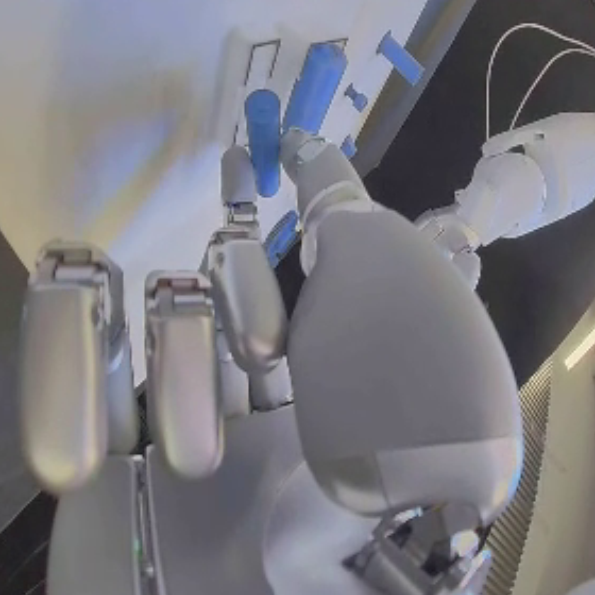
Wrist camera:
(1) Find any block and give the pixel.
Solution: column 311, row 88
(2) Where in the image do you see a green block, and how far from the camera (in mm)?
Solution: This image doesn't seem to have a green block in it.
